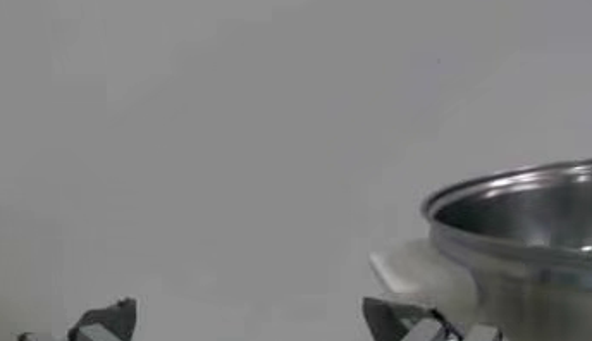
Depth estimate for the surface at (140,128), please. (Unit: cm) Approx. 64.7cm
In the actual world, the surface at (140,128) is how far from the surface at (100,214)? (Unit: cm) Approx. 11.6cm
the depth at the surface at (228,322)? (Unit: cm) Approx. 68.5cm
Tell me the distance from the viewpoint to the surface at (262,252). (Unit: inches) Approx. 26.5in
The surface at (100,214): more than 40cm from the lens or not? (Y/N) Y
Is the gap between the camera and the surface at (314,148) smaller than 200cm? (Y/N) Y
